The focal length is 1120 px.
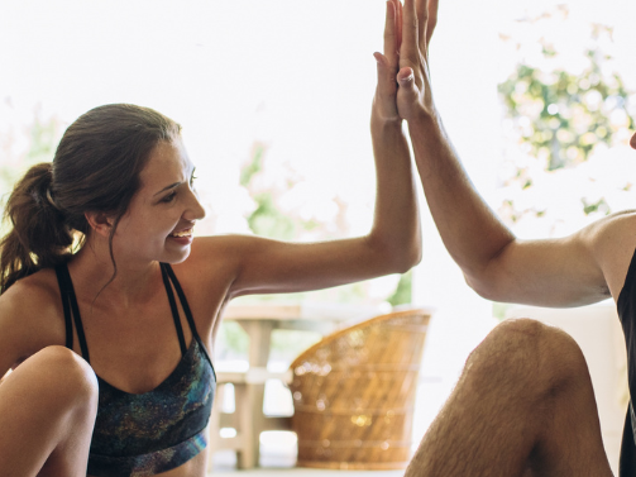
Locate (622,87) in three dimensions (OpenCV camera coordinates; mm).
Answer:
(1456, -719, 5330)

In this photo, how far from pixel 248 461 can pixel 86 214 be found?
3503mm

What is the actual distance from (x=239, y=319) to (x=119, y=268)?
3366 millimetres

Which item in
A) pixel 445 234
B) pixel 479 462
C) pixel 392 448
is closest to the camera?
pixel 479 462

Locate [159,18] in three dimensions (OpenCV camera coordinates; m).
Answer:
(-0.88, -1.23, 6.51)

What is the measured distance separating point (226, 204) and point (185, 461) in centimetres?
495

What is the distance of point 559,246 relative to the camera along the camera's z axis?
5.28 feet

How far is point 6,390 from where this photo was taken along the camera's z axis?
4.48ft

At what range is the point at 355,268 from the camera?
1787mm

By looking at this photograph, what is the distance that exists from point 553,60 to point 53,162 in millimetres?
4147

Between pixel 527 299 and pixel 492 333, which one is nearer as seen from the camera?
pixel 492 333

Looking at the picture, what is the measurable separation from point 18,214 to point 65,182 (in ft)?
0.35

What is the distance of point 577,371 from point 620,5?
423cm

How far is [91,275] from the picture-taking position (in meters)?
1.70

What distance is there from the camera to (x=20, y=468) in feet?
4.42

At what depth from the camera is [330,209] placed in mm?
6712

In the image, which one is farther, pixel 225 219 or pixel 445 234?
pixel 225 219

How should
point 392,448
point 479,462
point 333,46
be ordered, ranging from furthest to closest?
point 333,46
point 392,448
point 479,462

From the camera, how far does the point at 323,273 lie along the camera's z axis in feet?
5.86

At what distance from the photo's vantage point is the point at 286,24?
21.3 ft

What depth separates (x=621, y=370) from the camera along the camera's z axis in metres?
3.13

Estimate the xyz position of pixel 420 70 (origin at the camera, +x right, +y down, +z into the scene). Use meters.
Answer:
(0.16, -0.26, 1.73)

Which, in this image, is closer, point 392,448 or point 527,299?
point 527,299
